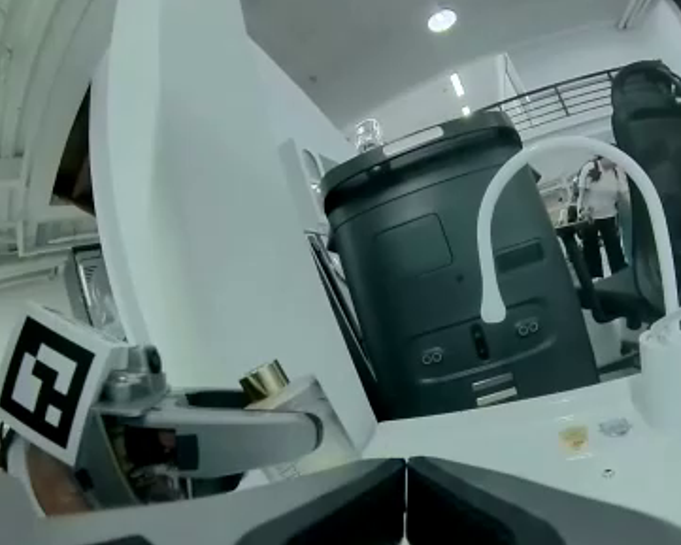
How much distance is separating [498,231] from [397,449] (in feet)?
1.611

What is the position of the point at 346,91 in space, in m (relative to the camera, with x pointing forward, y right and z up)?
(5.050, -0.017, 3.370)

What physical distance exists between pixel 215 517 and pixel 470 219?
0.636 metres

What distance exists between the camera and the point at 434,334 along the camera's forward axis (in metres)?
0.605

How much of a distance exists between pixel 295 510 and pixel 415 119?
20.311 feet

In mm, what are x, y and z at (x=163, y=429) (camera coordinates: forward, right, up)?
(130, -97, -77)

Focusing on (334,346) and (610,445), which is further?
(334,346)

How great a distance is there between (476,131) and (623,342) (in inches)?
49.70

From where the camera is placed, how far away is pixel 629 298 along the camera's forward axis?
59.4 centimetres

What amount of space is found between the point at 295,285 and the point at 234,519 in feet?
1.441

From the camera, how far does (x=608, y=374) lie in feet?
2.572

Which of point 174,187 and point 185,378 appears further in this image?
point 185,378

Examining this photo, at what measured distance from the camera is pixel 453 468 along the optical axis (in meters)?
0.075

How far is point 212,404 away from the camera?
0.191 meters

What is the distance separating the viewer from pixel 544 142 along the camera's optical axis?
9.34 inches

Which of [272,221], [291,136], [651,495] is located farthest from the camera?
[291,136]

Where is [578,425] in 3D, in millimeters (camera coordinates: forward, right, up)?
(248, 300, -192)

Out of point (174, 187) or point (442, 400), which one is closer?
point (174, 187)

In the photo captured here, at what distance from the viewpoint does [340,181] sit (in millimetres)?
628

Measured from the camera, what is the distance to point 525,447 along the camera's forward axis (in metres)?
0.268

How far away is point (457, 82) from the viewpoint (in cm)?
486.6

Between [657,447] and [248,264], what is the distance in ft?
1.922

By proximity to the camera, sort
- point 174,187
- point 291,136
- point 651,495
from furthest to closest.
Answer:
point 291,136
point 174,187
point 651,495
